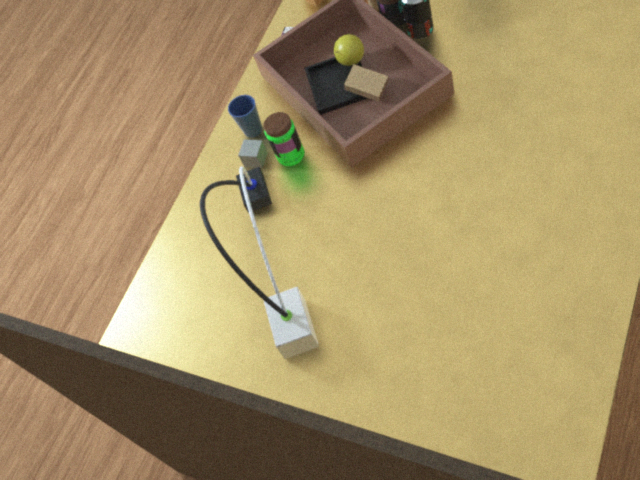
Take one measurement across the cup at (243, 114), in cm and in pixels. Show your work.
True size: about 10.1 cm
Edges: (238, 96), (251, 137)
Size in pixels = sqrt((251 - 238)^2 + (137 - 96)^2) = 43 px
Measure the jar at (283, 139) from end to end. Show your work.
True size: about 12.8 cm
Edges: (272, 114), (295, 163)
Size in pixels = sqrt((295 - 272)^2 + (163 - 114)^2) = 54 px
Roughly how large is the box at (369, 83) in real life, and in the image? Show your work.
True size: about 9.0 cm
Edges: (348, 76), (384, 89)
Size in pixels = sqrt((384 - 348)^2 + (89 - 76)^2) = 38 px
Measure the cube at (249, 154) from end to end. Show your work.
True size: about 6.6 cm
Edges: (238, 154), (266, 154)
Size in pixels = 266 - 238 = 28 px
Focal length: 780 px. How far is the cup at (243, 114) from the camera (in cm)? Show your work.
Depth = focal length * true size / size in pixels = 780 * 10.1 / 43 = 183.2 cm
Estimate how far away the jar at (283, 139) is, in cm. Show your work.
Depth = focal length * true size / size in pixels = 780 * 12.8 / 54 = 184.9 cm
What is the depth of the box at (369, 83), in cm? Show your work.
Depth = focal length * true size / size in pixels = 780 * 9.0 / 38 = 184.7 cm
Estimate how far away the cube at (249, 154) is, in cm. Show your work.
Depth = focal length * true size / size in pixels = 780 * 6.6 / 28 = 183.9 cm
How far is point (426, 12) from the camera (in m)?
1.842
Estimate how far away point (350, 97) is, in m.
1.838
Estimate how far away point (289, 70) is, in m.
1.955
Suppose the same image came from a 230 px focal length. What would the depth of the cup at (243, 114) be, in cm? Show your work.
Depth = focal length * true size / size in pixels = 230 * 10.1 / 43 = 54.0 cm
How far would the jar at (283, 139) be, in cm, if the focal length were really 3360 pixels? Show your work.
Depth = focal length * true size / size in pixels = 3360 * 12.8 / 54 = 796.4 cm
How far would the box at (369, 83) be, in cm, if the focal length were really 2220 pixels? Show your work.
Depth = focal length * true size / size in pixels = 2220 * 9.0 / 38 = 525.8 cm
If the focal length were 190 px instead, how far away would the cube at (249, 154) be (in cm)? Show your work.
Depth = focal length * true size / size in pixels = 190 * 6.6 / 28 = 44.8 cm
